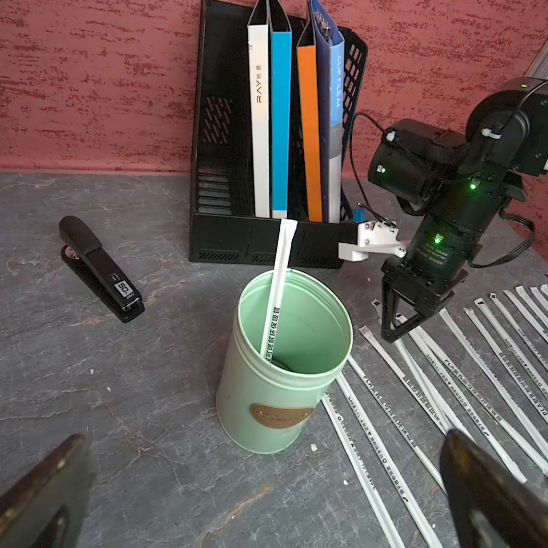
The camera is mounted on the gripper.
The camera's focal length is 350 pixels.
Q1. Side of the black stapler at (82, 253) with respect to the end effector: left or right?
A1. left

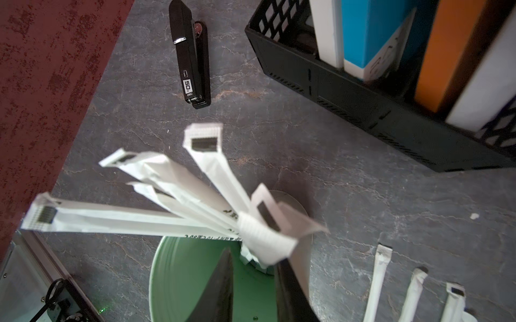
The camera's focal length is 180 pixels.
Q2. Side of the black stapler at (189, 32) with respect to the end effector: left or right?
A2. left

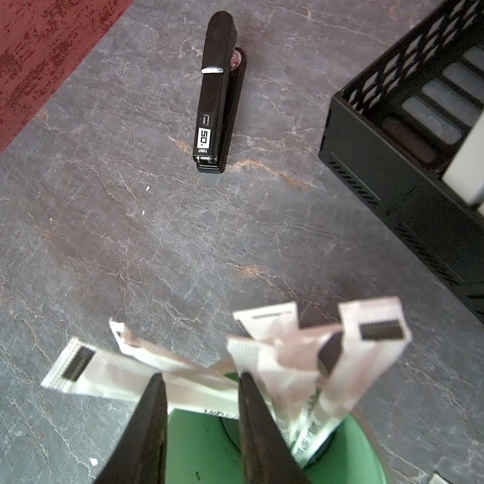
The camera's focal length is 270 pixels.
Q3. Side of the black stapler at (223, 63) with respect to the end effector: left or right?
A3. right

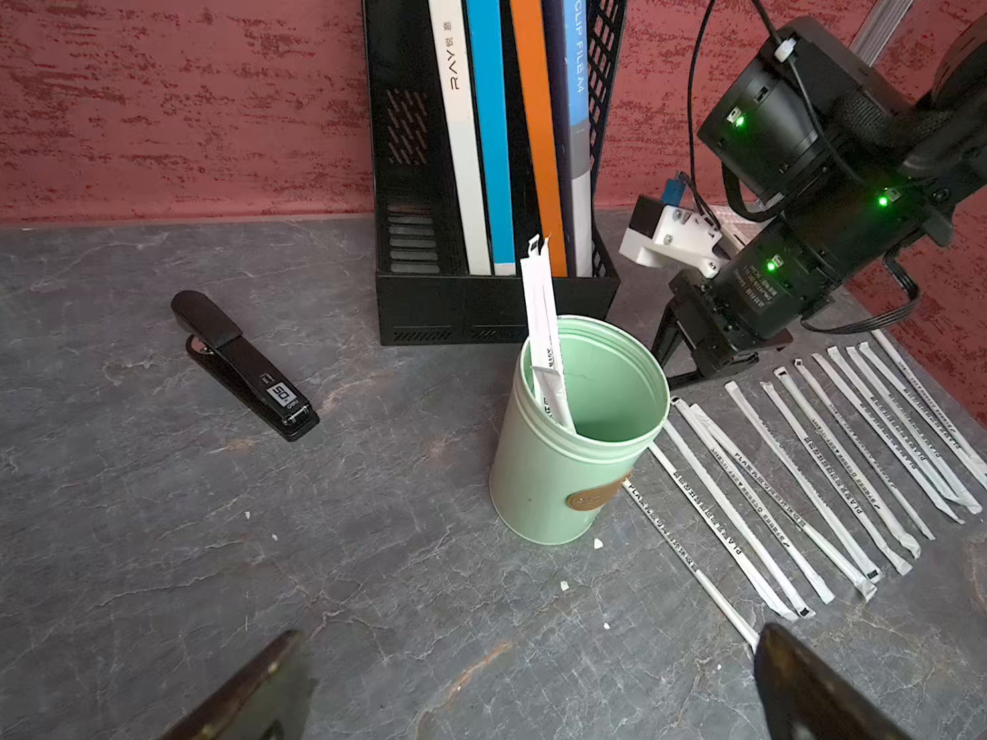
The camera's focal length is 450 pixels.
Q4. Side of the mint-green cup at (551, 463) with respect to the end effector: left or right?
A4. right

